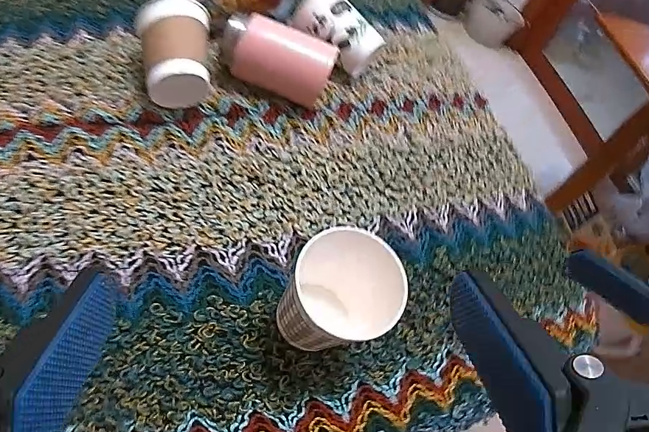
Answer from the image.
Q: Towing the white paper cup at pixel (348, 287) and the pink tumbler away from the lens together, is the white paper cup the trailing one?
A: Yes
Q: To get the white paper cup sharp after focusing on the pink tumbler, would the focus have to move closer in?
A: Yes
